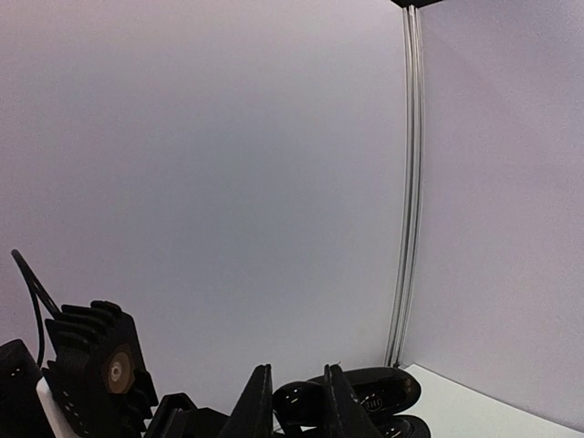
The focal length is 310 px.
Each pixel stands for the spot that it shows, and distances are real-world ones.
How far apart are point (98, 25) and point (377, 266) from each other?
68.7cm

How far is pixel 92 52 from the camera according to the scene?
0.309m

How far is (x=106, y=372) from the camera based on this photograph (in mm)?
75

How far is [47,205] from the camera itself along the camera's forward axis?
0.307m

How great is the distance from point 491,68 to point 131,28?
0.664 m

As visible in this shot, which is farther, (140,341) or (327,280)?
(327,280)

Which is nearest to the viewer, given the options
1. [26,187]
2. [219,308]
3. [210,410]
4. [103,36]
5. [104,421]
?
[104,421]

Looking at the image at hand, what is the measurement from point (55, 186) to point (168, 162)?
6.26 inches

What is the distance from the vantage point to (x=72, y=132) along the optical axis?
1.032 ft

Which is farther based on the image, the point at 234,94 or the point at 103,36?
the point at 234,94

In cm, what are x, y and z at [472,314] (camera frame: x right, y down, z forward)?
(39.6, 21.3, 59.0)

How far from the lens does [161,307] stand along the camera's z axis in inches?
16.20

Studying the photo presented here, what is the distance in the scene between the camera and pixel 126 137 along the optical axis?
1.173 ft

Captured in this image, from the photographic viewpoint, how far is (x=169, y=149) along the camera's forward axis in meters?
0.395

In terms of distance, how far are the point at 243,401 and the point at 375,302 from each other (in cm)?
66.5

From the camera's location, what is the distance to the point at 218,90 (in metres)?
0.422

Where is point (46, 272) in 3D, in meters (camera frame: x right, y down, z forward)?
(-0.320, 0.070, 0.312)

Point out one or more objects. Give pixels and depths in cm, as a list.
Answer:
- small glossy black earbud (297, 409): 8.6 cm
